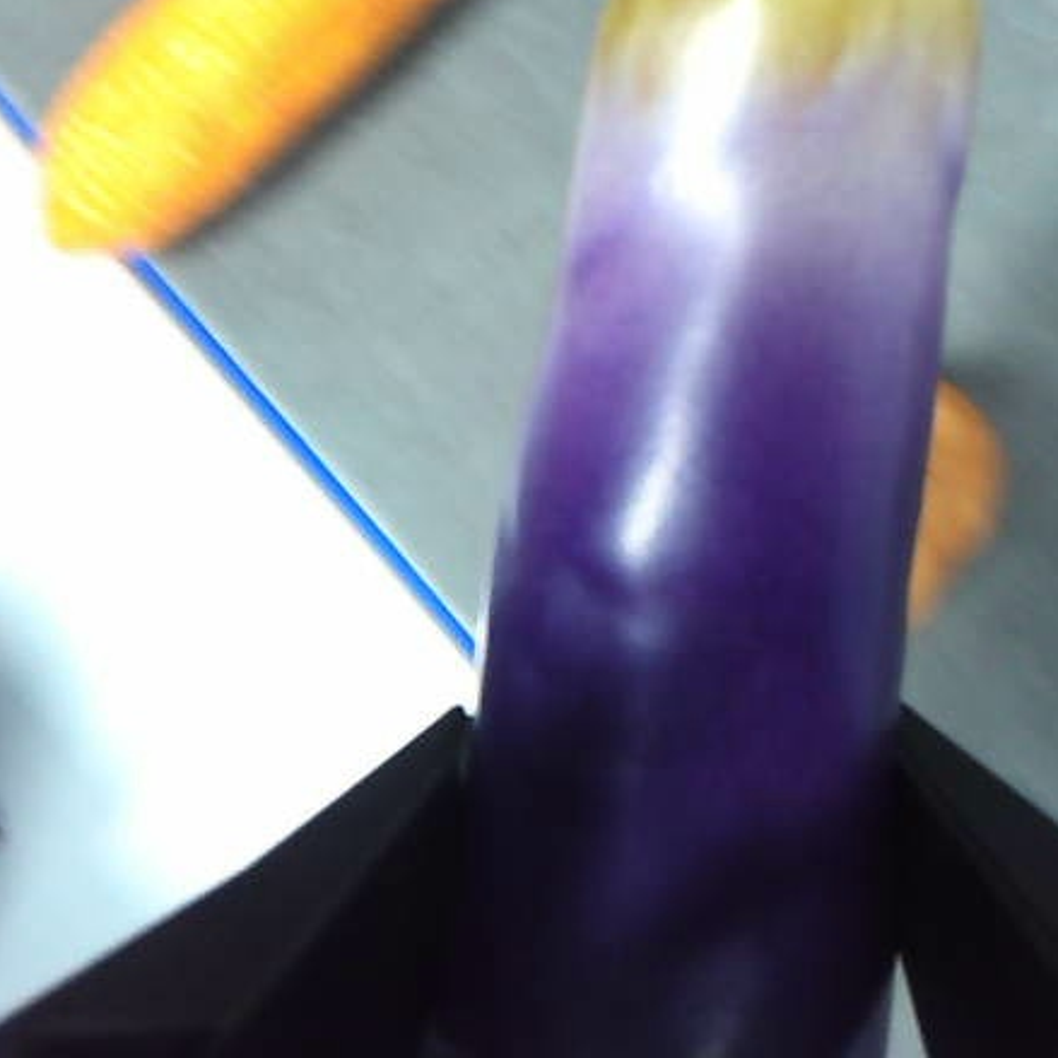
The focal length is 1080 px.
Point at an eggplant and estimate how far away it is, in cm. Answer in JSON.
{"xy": [678, 890], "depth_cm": 8.6}
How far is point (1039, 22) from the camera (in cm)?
29.5
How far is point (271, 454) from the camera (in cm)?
30.4
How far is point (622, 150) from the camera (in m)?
0.094
